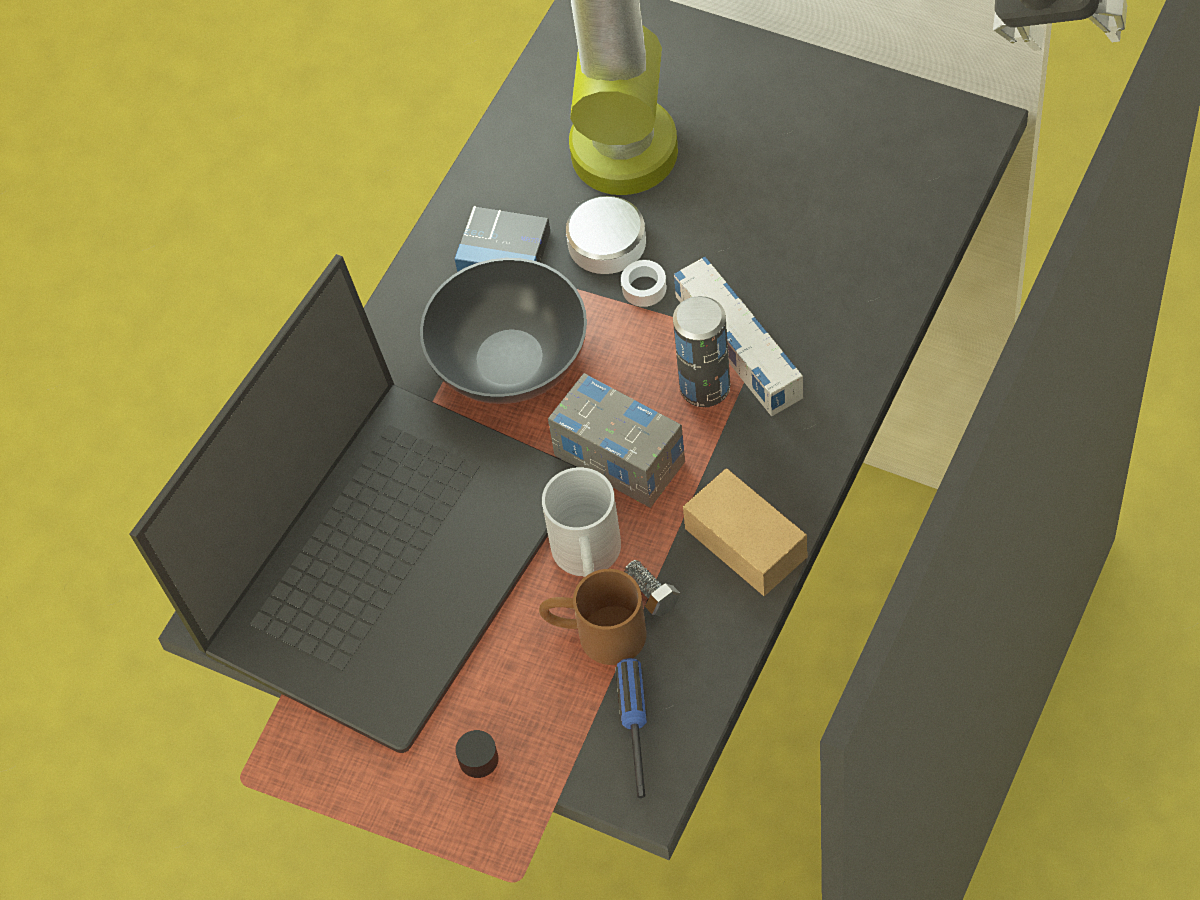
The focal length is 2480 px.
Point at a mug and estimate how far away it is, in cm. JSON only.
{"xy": [581, 521], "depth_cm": 251.5}
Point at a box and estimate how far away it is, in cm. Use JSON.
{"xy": [745, 340], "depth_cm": 256.7}
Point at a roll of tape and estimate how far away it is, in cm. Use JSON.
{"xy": [642, 271], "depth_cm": 266.6}
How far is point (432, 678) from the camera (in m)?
2.426
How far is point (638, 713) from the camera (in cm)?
237.7
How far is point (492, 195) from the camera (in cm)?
274.7
